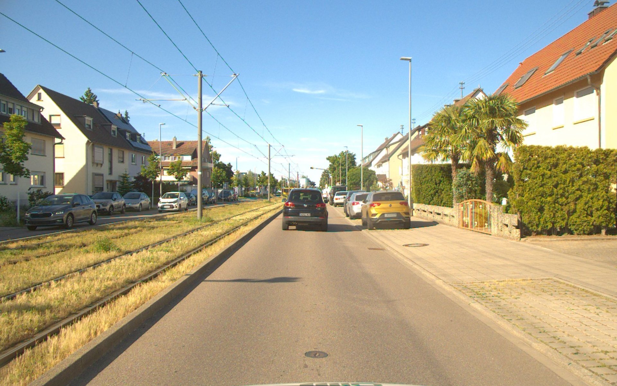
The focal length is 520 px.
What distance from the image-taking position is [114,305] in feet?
22.1

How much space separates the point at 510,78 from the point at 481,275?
32.2m

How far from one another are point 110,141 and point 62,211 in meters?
39.8

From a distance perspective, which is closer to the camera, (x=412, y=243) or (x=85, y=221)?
(x=412, y=243)

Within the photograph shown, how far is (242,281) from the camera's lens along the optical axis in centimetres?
883

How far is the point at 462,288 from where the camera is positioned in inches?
334

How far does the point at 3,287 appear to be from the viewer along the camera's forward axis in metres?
8.01

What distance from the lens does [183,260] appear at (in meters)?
10.8

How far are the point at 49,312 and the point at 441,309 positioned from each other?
4965 mm

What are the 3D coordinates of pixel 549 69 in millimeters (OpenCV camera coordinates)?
(12826, -6198, 28178)

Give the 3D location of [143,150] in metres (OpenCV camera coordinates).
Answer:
(-22.90, -5.09, 70.05)

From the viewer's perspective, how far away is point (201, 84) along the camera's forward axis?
1021 inches

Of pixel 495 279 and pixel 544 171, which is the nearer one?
pixel 495 279

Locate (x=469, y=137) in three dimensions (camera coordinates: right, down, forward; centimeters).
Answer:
(789, -254, 2635)

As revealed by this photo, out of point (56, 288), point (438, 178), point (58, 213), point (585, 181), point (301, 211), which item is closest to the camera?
point (56, 288)

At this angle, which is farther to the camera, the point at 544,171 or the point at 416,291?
the point at 544,171

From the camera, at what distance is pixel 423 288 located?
8.51m

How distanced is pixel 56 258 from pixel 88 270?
2412mm

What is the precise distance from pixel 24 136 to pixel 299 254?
1828cm

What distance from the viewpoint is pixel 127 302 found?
684 centimetres

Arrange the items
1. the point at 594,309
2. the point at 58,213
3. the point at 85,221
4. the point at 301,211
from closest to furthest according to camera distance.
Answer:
the point at 594,309, the point at 301,211, the point at 58,213, the point at 85,221

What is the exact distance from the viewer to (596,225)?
613 inches

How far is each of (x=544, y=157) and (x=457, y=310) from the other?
1006 cm
